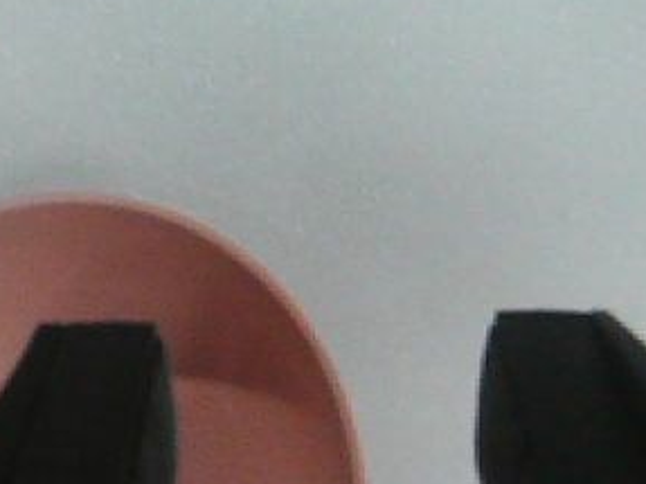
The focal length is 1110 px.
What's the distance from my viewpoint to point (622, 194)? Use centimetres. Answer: 30.7 cm.
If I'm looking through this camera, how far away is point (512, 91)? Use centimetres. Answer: 31.3 cm.
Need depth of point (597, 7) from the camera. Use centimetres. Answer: 31.8 cm.
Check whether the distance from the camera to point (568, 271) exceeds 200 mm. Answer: Yes.
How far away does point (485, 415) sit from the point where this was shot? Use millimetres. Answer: 111 mm.
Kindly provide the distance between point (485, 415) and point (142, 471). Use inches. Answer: 1.4 in.
